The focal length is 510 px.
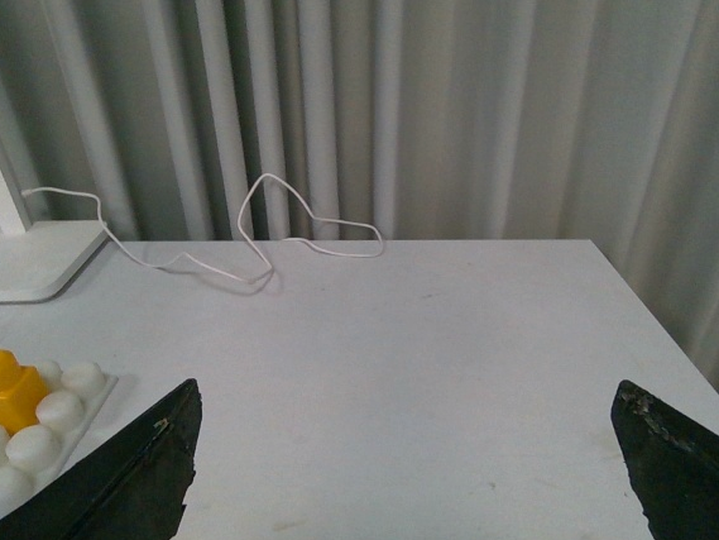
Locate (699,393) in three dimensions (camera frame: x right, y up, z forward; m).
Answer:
(0.255, -0.093, 0.374)

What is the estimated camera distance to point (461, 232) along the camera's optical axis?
649 millimetres

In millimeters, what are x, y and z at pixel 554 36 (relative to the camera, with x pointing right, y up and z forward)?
(203, 244, 528)

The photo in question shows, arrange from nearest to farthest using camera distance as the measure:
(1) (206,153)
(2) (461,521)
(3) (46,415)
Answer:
(2) (461,521) → (3) (46,415) → (1) (206,153)

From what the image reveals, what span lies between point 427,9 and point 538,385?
387mm

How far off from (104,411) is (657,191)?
62.1 cm

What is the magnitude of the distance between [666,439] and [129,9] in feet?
2.004

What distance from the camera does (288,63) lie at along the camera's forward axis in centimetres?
54.0

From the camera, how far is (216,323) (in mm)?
459

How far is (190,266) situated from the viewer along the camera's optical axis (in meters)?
0.551

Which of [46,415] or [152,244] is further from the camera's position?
[152,244]

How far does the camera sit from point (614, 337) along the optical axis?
1.433 feet

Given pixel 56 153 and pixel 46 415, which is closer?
pixel 46 415

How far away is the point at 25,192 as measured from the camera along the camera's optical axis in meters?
0.593

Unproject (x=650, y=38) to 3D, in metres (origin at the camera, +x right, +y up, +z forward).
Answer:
(0.299, 0.238, 0.520)

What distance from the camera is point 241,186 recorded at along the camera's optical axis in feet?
1.936

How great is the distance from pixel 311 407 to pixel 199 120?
0.379 metres

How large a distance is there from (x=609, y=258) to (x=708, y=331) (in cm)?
16.6

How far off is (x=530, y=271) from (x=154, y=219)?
46.4 cm

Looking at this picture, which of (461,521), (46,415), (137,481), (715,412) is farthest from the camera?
(715,412)

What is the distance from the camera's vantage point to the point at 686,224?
626 millimetres

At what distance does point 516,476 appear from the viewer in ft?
1.022

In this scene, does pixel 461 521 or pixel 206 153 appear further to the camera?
pixel 206 153
